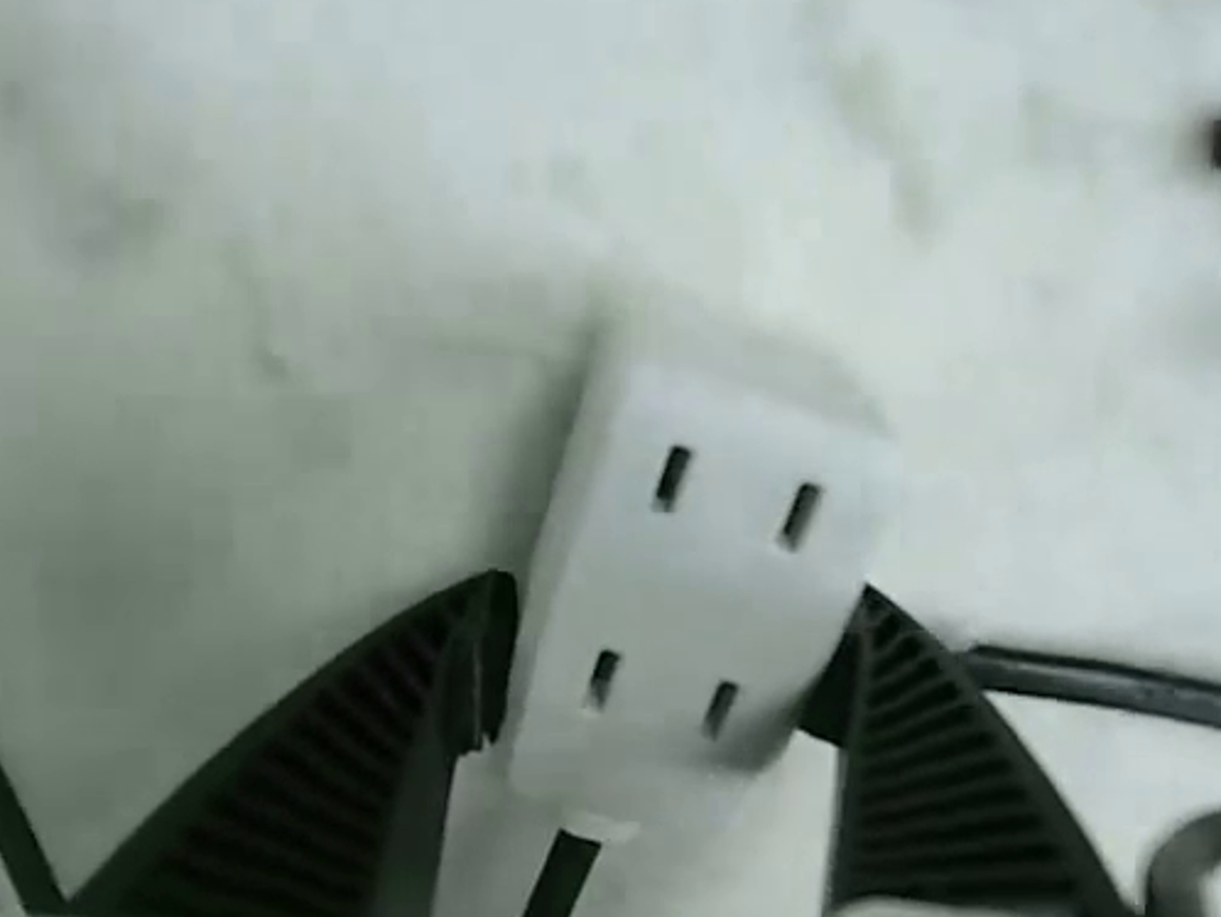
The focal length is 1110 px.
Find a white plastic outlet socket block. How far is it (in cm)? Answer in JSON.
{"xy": [719, 508], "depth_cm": 11.0}
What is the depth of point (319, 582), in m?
0.138
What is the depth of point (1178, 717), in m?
0.129
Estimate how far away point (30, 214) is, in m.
0.122
